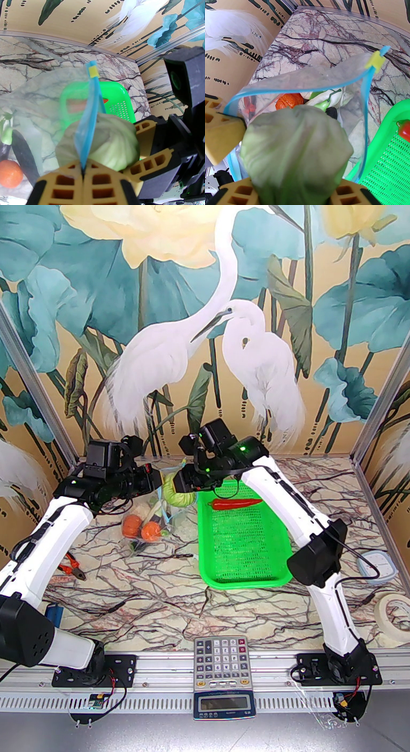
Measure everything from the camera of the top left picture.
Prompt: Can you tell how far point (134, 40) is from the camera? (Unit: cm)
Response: 61.1 centimeters

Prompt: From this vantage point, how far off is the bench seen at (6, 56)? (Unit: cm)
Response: 29.5 centimeters

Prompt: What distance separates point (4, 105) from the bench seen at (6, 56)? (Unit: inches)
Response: 6.0 inches

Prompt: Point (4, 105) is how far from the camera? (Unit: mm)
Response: 258 millimeters

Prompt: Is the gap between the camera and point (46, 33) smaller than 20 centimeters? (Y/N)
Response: N

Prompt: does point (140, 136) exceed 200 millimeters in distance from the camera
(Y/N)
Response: N

